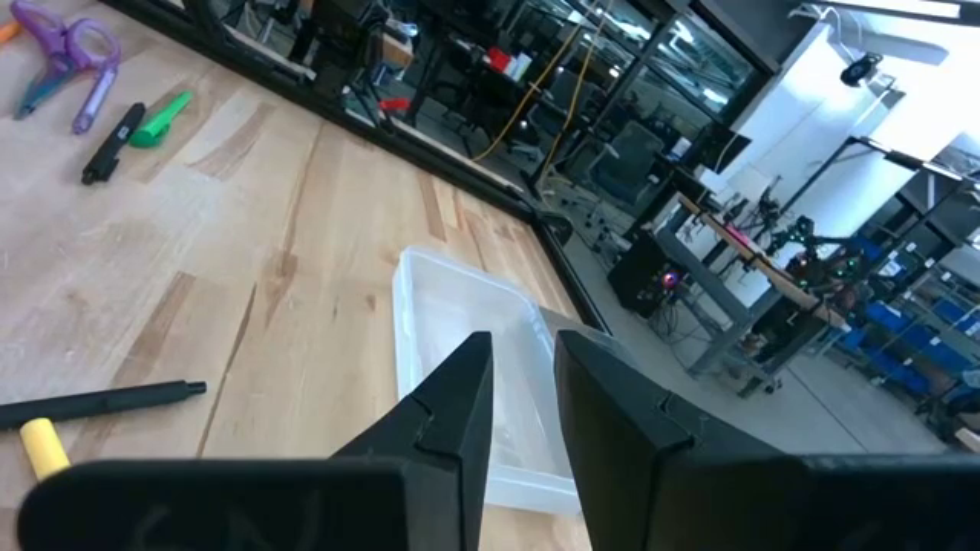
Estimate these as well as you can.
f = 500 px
the black pen @ (100,167) horizontal side vs hand: left
the black pen @ (100,167) camera depth: 319 millimeters
